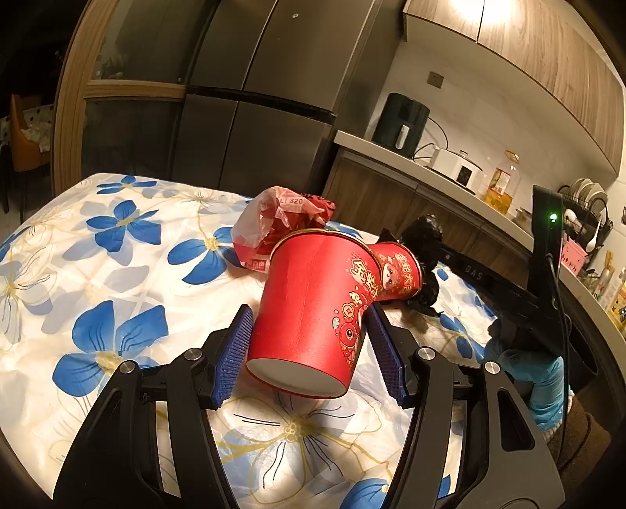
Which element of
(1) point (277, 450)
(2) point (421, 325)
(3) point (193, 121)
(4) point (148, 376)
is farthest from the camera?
(3) point (193, 121)

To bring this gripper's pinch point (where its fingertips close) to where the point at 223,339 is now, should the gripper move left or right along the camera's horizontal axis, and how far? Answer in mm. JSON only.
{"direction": "left", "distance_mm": 34}

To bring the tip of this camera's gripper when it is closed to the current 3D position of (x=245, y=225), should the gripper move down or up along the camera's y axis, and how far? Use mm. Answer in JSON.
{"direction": "up", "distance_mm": 55}

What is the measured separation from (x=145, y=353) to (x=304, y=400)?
104 millimetres

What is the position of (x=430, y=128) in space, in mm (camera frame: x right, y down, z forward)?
(664, -669, 1075)

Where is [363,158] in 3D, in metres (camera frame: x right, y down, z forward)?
(0.189, -0.322, 0.790)

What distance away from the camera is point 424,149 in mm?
1064

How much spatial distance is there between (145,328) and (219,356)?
91mm

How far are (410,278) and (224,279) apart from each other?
17.6cm

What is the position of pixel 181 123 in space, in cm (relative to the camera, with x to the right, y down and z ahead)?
(-58.5, -57.1, 85.5)

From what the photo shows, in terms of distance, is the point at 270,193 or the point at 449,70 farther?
the point at 449,70

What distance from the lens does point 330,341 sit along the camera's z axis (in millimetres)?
94

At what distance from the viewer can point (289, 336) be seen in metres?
0.094

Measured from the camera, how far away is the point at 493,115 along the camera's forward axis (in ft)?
2.942

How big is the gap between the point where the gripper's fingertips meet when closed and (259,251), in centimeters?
8.6

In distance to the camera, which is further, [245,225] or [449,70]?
[449,70]

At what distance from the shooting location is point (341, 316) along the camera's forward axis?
4.11 inches

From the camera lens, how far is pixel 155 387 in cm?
5.8

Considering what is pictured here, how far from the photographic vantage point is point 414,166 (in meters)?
0.725

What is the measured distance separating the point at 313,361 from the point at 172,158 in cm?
120.5

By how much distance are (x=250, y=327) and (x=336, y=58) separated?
786 millimetres

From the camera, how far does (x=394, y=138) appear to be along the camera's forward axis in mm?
948

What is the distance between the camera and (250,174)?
0.821m

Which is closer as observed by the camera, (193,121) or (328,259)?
(328,259)

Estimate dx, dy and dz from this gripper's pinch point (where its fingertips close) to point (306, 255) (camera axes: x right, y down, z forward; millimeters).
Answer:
(-2, -31, -1)

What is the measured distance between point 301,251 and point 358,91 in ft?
2.908

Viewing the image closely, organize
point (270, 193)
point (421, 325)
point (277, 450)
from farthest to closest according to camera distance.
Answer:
point (421, 325) > point (270, 193) > point (277, 450)
